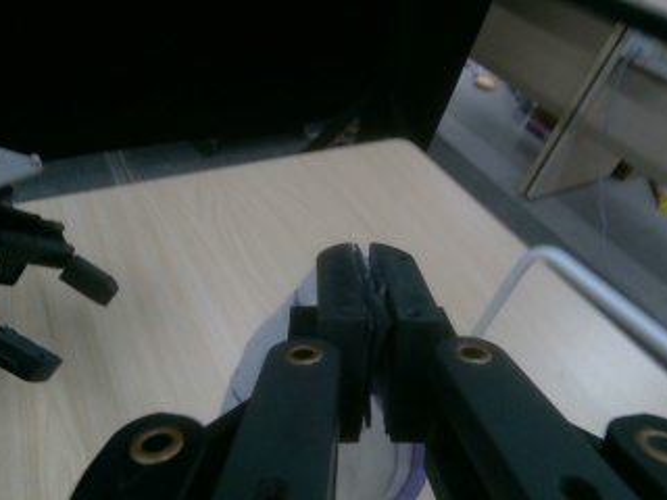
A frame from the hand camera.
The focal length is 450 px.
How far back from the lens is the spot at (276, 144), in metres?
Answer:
~1.721m
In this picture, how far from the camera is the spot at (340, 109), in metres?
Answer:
~1.593m
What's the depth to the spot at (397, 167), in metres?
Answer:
~0.643m
